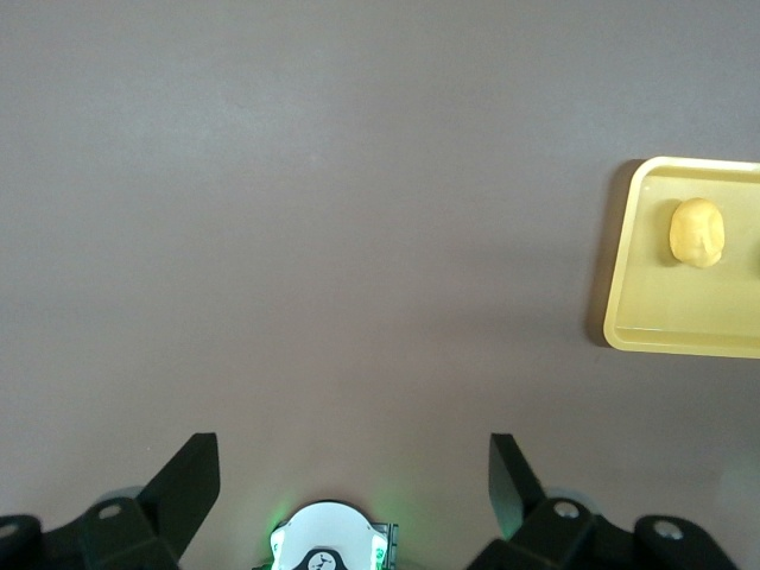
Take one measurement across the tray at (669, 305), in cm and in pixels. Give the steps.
Physical size ≈ 26.2 cm
Edge pixels: (681, 353), (692, 159)
Size in the image = sqrt((692 - 681)^2 + (353 - 159)^2) = 194 px
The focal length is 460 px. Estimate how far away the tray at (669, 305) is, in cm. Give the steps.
Depth = focal length * physical size / size in the image = 460 * 26.2 / 194 = 62.1 cm
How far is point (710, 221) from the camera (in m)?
0.567
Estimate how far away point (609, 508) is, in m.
0.714
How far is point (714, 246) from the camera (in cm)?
57.0
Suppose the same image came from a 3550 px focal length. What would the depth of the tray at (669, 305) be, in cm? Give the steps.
Depth = focal length * physical size / size in the image = 3550 * 26.2 / 194 = 479.4 cm
